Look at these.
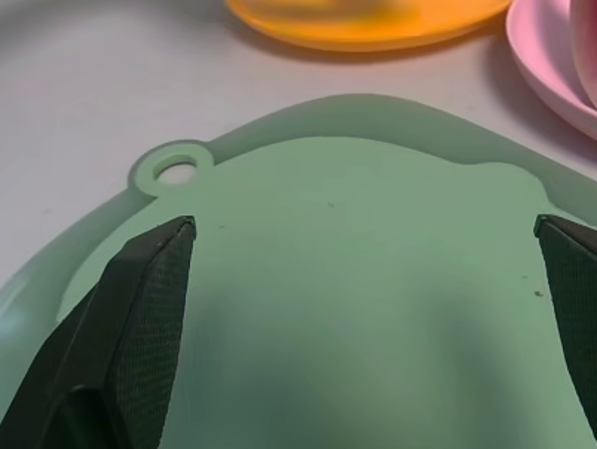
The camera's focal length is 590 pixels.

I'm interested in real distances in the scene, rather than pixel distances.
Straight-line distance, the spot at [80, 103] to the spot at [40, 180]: 6.6 centimetres.
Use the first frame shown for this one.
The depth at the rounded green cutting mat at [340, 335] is 19.2 centimetres.
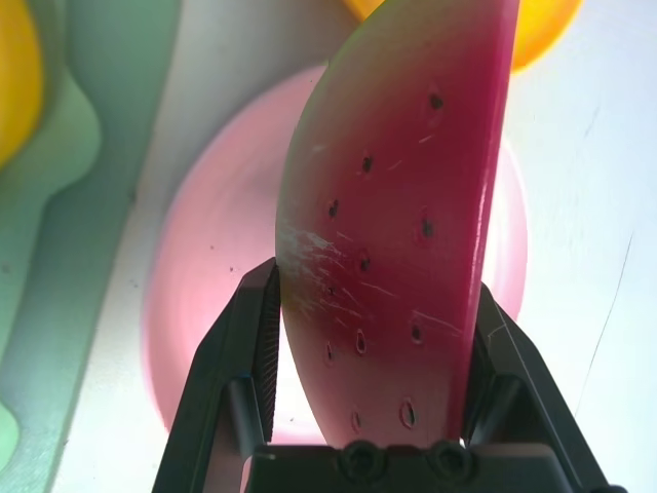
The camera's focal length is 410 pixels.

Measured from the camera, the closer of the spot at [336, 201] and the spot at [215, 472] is the spot at [215, 472].
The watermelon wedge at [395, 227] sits 8.3 centimetres from the camera.
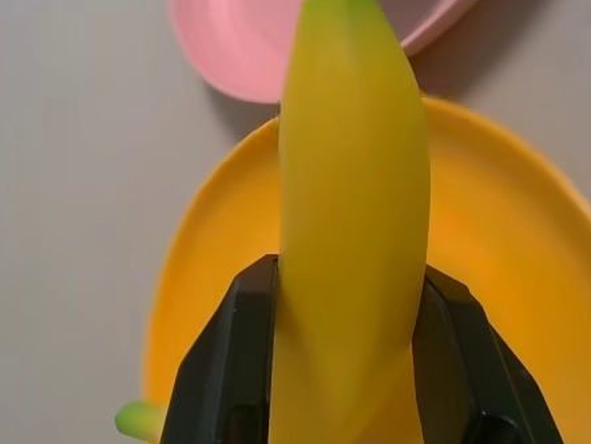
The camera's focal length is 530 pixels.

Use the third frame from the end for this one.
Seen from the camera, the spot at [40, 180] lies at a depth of 28.1 centimetres.
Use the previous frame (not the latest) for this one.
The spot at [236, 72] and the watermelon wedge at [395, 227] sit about 9.6 centimetres from each other.
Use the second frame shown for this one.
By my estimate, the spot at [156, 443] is 15.3 centimetres from the camera.
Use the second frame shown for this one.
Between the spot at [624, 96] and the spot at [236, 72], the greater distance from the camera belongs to the spot at [624, 96].
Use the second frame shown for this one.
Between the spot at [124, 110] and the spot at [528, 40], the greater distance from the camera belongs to the spot at [528, 40].
